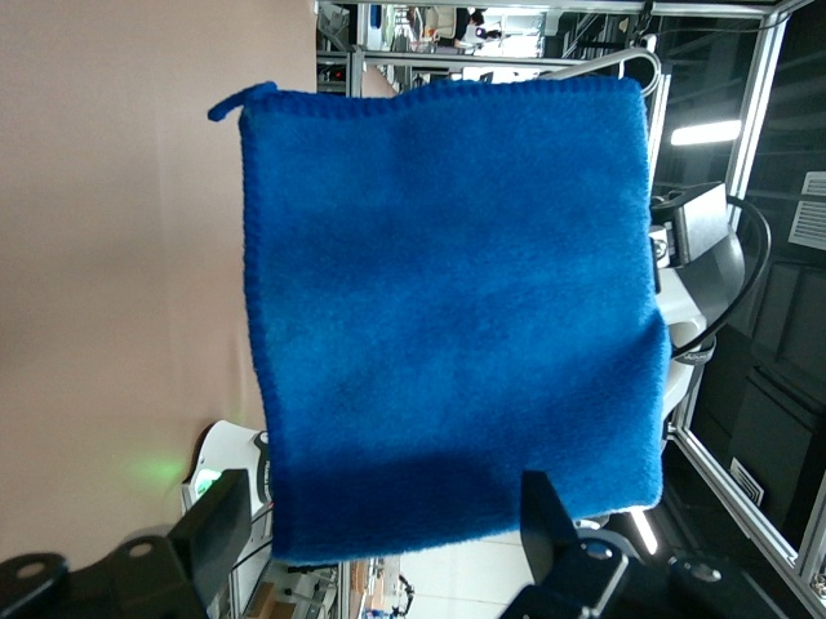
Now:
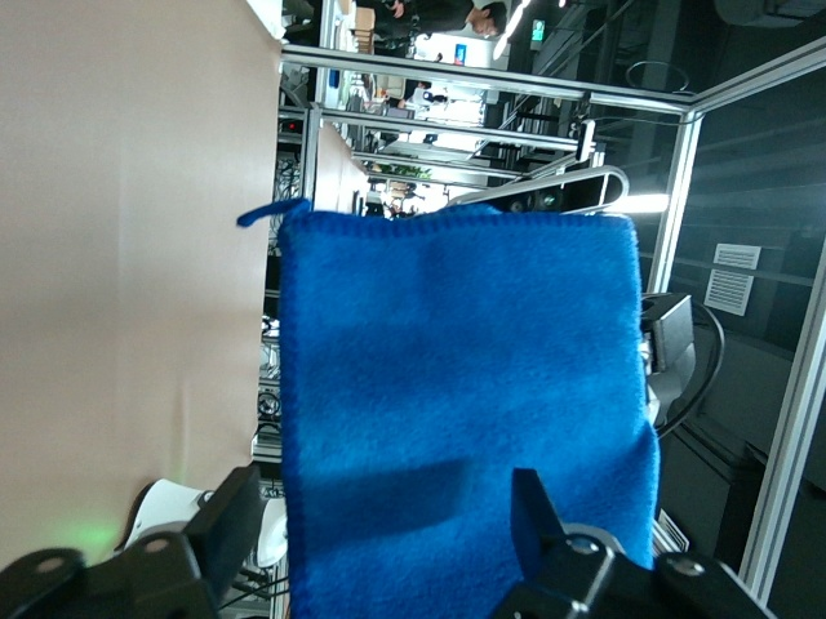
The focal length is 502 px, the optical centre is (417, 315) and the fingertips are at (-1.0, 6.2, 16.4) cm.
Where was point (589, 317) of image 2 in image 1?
[584, 194]
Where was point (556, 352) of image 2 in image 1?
[544, 230]
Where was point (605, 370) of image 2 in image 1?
[603, 251]
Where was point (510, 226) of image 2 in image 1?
[492, 96]
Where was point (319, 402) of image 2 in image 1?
[280, 283]
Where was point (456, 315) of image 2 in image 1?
[431, 194]
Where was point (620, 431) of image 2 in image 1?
[623, 319]
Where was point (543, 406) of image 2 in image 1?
[530, 290]
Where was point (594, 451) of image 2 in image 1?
[593, 341]
